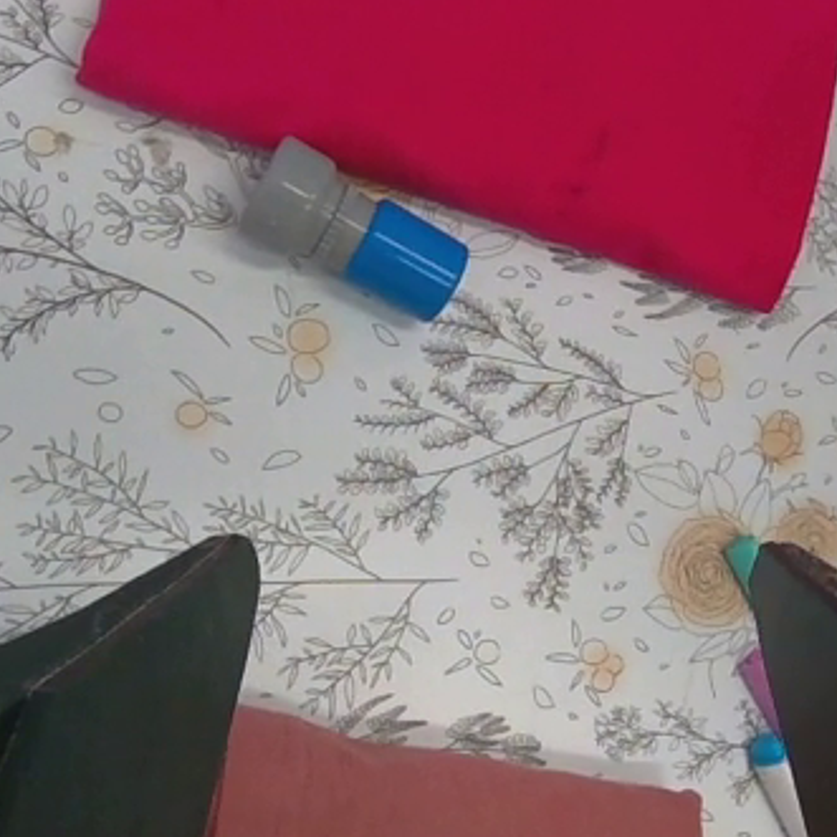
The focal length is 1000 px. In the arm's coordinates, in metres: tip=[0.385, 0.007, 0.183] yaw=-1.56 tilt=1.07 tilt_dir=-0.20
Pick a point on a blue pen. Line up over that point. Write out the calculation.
Blue pen: pixel (764, 764)
Where the gripper would land: (321, 579)
Error right in the picture ≈ 0.153 m
Error up in the picture ≈ -0.062 m
Picture right, in the arm's axes = (cos(yaw), sin(yaw)) = (cos(-1.56), sin(-1.56)) = (0.011, -1.000)
Picture up, in the arm's axes = (-sin(yaw), cos(yaw)) = (1.000, 0.011)
Move = error right * picture right + error up * picture up = 0.153 * (0.011, -1.000) + (-0.062) * (1.000, 0.011) = (-0.060, -0.154) m
New position = tip + move = (0.385, 0.007) + (-0.060, -0.154) = (0.325, -0.147) m
Distance to move = sqrt((-0.060)^2 + (-0.154)^2) = 0.165 m
Lined up already (within 0.02 m)? 0.165 >= 0.02, so no
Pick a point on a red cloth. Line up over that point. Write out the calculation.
Red cloth: pixel (562, 31)
Where the gripper would land: (321, 579)
Error right in the picture ≈ 0.068 m
Error up in the picture ≈ 0.178 m
Picture right, in the arm's axes = (cos(yaw), sin(yaw)) = (cos(-1.56), sin(-1.56)) = (0.011, -1.000)
Picture up, in the arm's axes = (-sin(yaw), cos(yaw)) = (1.000, 0.011)
Move = error right * picture right + error up * picture up = 0.068 * (0.011, -1.000) + 0.178 * (1.000, 0.011) = (0.179, -0.066) m
New position = tip + move = (0.385, 0.007) + (0.179, -0.066) = (0.564, -0.059) m
Distance to move = sqrt(0.179^2 + (-0.066)^2) = 0.191 m
Lined up already (within 0.02 m)? 0.191 >= 0.02, so no
